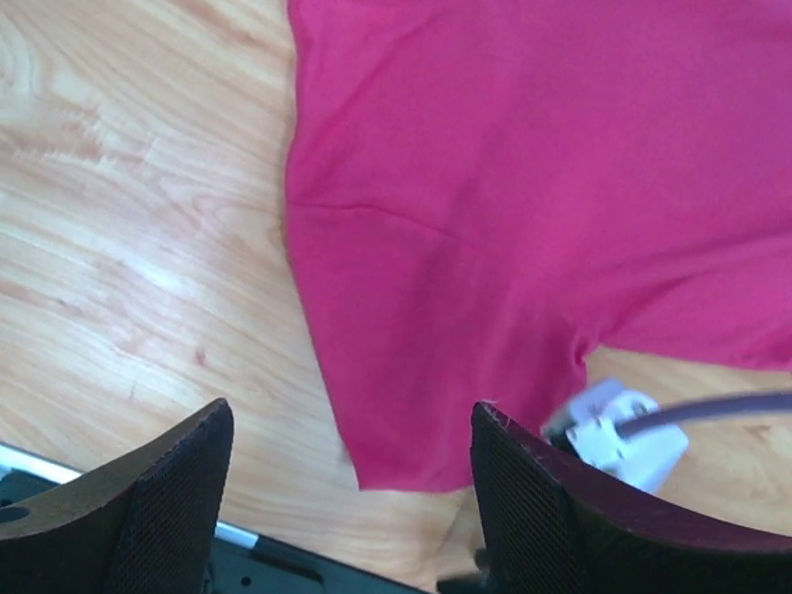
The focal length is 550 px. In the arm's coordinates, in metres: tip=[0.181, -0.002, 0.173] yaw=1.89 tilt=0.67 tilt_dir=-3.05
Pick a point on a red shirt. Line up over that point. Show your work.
Red shirt: at (527, 210)
Going straight down, the gripper lands at: (299, 315)
Error right in the image ≈ 0.134 m
Error up in the image ≈ 0.060 m
Image right, in the arm's axes = (cos(yaw), sin(yaw)) = (cos(1.89), sin(1.89)) = (-0.314, 0.949)
Image up, in the arm's axes = (-sin(yaw), cos(yaw)) = (-0.949, -0.314)
Move = error right × image right + error up × image up = 0.134 × (-0.314, 0.949) + 0.060 × (-0.949, -0.314) = (-0.099, 0.108) m
Goal = tip + move = (0.181, -0.002) + (-0.099, 0.108) = (0.082, 0.106) m
Length of the move = √((-0.099)² + 0.108²) = 0.147 m
Already lined up (within 0.02 m)? 0.147 ≥ 0.02, so no
